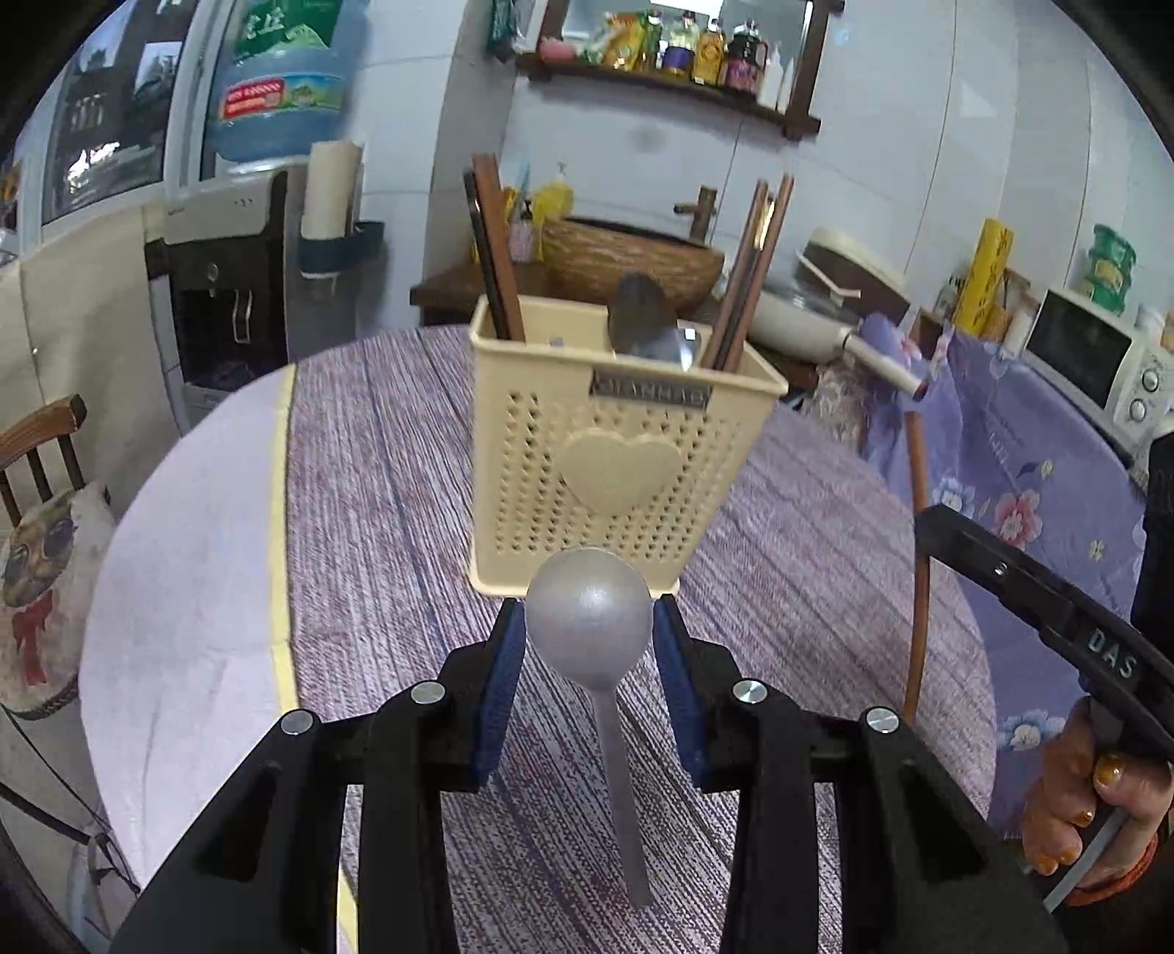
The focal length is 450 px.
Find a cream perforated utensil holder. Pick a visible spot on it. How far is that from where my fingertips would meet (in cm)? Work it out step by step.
Where the fingertips would meet: pixel (587, 610), depth ≈ 13.1 cm
Cream perforated utensil holder: pixel (621, 470), depth ≈ 20.5 cm
Forward = object depth - fingertip depth = 20.5 - 13.1 = 7.4 cm
Right of the fingertips ≈ 1.5 cm
Down from the fingertips ≈ -4.5 cm
Total distance = sqrt(forward^2 + right^2 + down^2) = sqrt(7.4^2 + 1.5^2 + (-4.5)^2) = 8.8 cm
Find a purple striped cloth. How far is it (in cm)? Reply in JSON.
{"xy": [382, 470], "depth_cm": 32.0}
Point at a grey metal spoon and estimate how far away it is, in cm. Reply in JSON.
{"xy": [591, 624], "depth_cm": 11.5}
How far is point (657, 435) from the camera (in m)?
0.20
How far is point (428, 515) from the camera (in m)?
0.29
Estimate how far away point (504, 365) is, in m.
0.17
